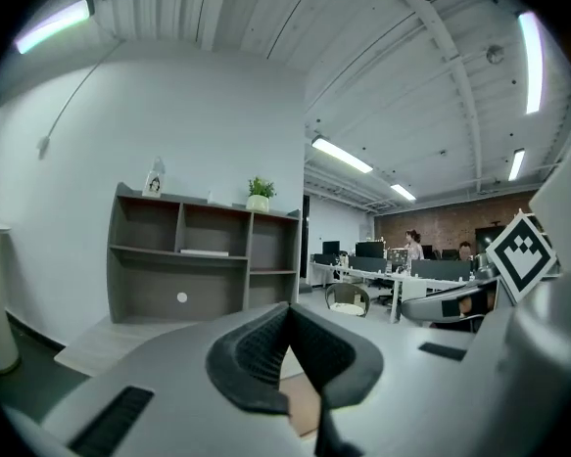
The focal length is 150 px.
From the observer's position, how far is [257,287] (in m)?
0.748

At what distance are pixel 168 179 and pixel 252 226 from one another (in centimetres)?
48.5

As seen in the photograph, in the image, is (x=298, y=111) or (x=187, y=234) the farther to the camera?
(x=298, y=111)

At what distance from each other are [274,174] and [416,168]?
345.6 centimetres

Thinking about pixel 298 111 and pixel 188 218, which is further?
pixel 298 111

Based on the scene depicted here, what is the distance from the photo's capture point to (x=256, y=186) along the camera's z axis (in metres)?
0.669

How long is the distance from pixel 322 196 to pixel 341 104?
9.063 ft

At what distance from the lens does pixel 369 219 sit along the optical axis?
16.854 feet

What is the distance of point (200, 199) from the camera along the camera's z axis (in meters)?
0.662

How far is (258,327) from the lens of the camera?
0.072 meters

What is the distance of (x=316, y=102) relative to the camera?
4.910 feet

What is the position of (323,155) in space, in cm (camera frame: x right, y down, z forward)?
(70.2, -136.1, 252.8)

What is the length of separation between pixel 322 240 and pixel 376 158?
2.533 metres

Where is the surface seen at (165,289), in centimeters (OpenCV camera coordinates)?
(-56.4, 28.1, 54.7)

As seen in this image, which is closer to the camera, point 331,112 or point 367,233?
point 331,112

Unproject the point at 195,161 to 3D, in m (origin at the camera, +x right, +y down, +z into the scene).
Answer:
(-0.464, -0.347, 0.659)

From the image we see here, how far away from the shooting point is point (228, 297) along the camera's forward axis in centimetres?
67.4

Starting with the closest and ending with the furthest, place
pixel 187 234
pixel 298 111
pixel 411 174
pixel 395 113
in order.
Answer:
pixel 187 234 → pixel 298 111 → pixel 395 113 → pixel 411 174

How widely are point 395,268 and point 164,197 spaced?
2.896m

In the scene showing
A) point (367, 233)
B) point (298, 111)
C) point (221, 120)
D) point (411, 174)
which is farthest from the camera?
point (367, 233)

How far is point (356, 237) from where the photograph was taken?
4764mm

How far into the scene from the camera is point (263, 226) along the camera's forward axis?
0.797m

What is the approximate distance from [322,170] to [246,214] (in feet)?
8.901
